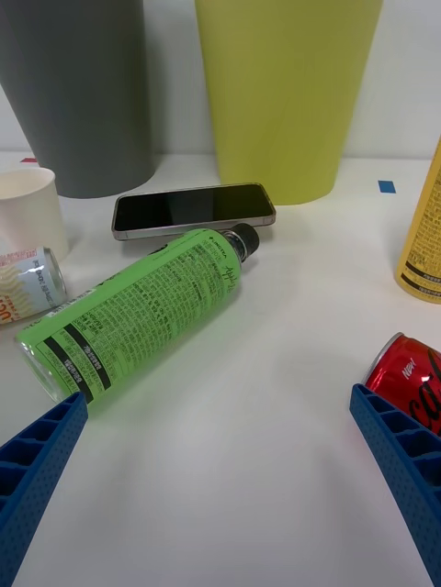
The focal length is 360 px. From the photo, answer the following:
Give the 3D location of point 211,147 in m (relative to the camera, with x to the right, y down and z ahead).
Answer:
(-0.012, -0.242, 0.590)

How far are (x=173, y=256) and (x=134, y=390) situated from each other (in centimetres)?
9.8

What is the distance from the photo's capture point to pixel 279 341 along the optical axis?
0.277 meters

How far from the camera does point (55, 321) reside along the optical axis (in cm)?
21.2

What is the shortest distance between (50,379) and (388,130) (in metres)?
0.556

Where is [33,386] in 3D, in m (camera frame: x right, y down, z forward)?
(-0.132, 0.066, 0.255)

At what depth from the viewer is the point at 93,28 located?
14.52 inches

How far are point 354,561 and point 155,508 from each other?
101 mm

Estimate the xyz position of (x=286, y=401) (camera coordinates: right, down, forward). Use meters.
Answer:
(0.044, 0.071, 0.237)

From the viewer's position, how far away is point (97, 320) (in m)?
0.217

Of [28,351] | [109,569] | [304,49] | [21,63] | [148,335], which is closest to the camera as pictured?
[109,569]

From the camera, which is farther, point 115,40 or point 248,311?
point 115,40

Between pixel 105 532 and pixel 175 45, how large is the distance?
22.43 inches

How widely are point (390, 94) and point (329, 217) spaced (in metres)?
0.233

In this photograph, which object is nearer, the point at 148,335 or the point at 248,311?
the point at 148,335

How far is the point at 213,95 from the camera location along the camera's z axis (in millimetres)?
403

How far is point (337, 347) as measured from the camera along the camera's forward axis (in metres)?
0.271

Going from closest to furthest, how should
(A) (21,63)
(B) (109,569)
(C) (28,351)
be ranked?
(B) (109,569), (C) (28,351), (A) (21,63)

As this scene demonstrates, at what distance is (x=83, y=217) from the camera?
0.447 meters

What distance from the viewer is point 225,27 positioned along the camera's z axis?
0.336m

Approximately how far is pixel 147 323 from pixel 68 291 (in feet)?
0.467

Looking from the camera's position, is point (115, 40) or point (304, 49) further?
point (115, 40)

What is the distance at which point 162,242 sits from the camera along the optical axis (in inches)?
15.38
